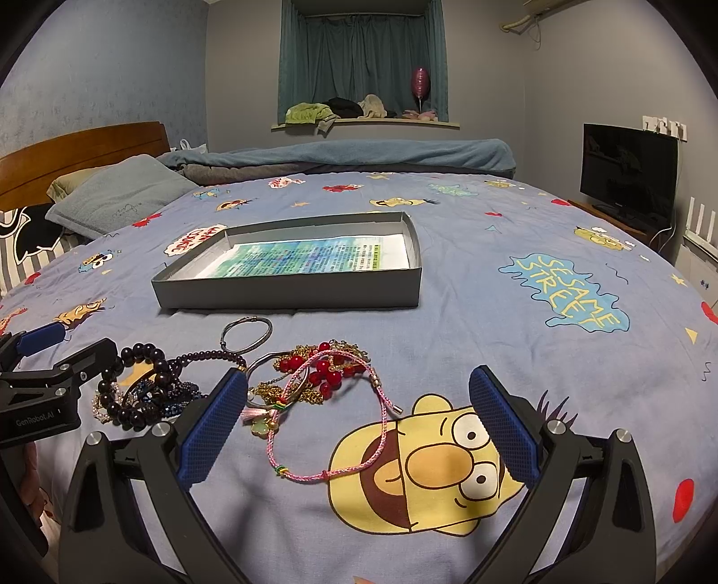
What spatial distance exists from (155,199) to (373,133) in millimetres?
1840

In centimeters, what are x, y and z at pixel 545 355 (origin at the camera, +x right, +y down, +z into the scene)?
(14.6, 4.7, 17.2)

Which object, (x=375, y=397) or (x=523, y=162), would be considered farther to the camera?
(x=523, y=162)

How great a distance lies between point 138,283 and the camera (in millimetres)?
340

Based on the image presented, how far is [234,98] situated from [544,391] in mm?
2787

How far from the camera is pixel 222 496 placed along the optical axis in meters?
0.105

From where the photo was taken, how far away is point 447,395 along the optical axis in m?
0.156

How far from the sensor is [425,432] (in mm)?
138

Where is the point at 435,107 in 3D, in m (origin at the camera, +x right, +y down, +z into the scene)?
(0.723, -1.695, 2.017)

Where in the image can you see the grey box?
(287,292)

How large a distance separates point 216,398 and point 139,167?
4.606 ft

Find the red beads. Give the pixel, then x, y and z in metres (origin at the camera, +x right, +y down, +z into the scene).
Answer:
(323, 369), at (-0.020, 0.048, 0.171)

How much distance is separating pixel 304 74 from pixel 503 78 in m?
1.871

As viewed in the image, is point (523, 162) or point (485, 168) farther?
point (523, 162)

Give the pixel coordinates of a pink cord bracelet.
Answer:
[359,467]

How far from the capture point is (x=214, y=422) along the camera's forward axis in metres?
0.077

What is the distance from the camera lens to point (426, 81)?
2058mm

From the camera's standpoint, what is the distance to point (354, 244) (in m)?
0.375

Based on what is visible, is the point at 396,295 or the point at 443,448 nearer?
the point at 443,448

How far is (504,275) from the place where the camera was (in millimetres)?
279
